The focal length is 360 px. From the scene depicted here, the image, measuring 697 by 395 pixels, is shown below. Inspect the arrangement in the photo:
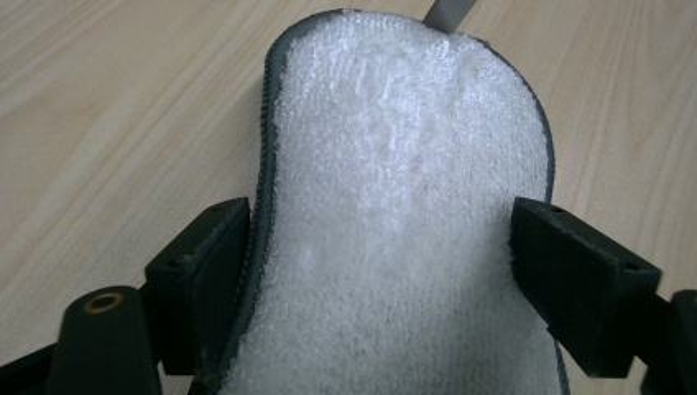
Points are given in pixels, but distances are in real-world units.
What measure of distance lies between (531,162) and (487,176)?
1.8 cm

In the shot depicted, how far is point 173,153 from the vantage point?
0.12m

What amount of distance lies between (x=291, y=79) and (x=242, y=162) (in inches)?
1.24

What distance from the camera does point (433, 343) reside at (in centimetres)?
8.5

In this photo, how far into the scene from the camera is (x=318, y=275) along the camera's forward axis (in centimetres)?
8.6

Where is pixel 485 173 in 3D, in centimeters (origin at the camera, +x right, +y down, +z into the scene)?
(3.9, -0.7, 10.1)

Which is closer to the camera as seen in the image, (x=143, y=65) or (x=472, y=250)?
(x=472, y=250)

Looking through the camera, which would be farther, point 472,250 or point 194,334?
point 472,250

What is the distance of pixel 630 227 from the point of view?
0.12 metres

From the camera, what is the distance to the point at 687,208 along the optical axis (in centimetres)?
12.9

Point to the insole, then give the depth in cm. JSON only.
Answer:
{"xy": [403, 214], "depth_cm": 9.5}

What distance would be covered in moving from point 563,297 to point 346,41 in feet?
0.31

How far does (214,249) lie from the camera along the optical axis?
0.07 m

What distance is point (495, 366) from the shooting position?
84mm

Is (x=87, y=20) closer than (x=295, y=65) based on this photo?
No

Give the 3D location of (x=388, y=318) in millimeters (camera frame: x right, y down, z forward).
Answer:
(10, 29, 85)

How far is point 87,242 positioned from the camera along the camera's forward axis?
10.3cm

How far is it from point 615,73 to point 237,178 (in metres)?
0.16
